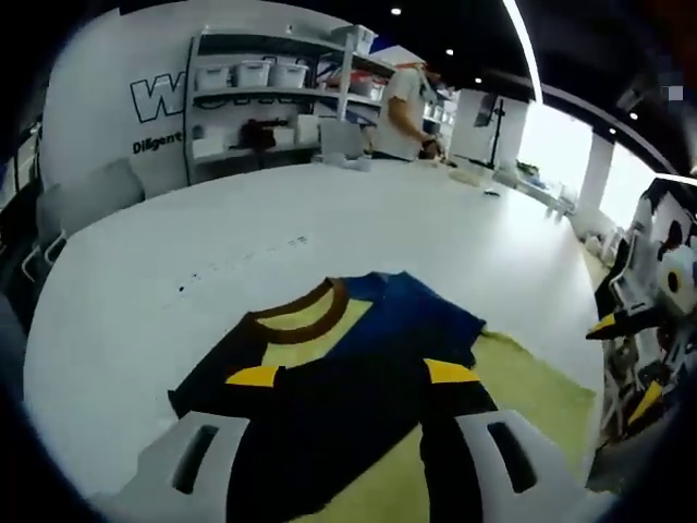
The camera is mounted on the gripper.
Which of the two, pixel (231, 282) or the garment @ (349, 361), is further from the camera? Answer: Pixel (231, 282) is the farther one.
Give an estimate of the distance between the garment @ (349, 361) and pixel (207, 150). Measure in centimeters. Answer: About 187.9 cm apart.
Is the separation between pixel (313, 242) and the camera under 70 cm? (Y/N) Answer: Y
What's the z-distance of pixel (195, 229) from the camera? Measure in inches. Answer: 16.0 in.
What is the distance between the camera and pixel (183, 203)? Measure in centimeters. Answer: That's 52.1 cm.
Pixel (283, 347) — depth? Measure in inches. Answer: I'd estimate 8.7 in.
